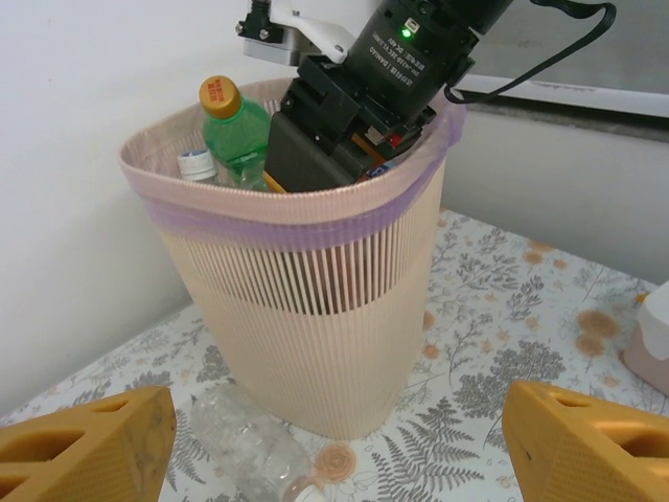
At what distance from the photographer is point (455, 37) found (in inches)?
8.31

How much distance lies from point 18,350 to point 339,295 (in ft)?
1.589

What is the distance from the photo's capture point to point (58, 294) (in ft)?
1.748

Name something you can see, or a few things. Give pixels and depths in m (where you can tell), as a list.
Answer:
- clear bottle (246, 440)
- purple-edged liner (283, 214): 0.239 m

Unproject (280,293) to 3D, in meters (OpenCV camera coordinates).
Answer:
(-0.034, 0.029, 0.287)

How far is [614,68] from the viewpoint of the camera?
0.572m

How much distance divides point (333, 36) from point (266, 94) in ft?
0.717

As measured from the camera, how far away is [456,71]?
22.8 centimetres

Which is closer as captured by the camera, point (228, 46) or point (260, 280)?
point (260, 280)

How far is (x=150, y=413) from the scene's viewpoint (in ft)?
0.274

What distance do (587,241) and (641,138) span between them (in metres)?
0.196

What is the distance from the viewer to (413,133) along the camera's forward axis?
260 millimetres

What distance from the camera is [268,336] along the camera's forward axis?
12.80 inches

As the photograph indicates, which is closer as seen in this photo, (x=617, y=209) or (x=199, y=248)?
(x=199, y=248)

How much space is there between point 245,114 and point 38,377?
1.583 feet

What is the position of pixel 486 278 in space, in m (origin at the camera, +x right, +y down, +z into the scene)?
(0.229, 0.040, 0.600)

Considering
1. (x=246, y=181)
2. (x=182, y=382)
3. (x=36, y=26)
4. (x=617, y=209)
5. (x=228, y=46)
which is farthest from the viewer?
(x=617, y=209)

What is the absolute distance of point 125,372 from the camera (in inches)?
20.75
